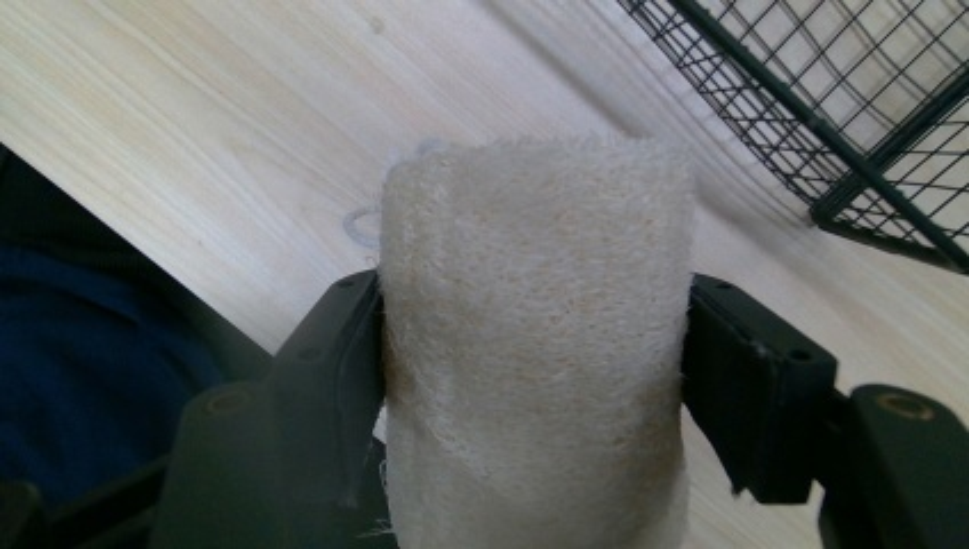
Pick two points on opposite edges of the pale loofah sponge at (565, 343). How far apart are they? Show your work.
Physical size ~ 5.0 cm
Edges: (387, 343), (679, 343)
Size in the image = 679 - 387 = 292 px
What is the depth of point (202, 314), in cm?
30.7
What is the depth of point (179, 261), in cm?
23.5
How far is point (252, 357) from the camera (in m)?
0.304
